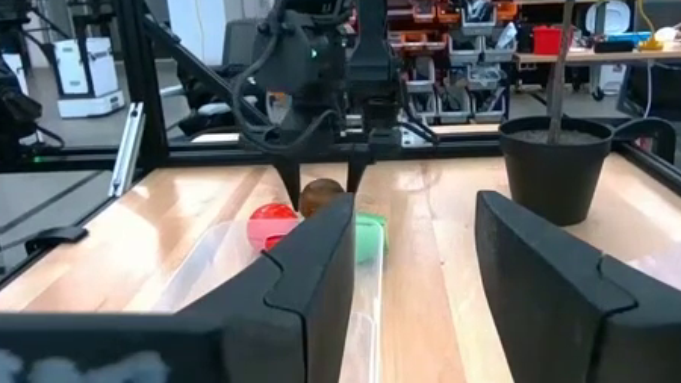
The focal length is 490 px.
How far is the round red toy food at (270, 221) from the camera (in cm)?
48.1
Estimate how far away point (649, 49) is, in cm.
233.4
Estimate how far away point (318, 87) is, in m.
0.484
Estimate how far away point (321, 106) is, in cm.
50.2
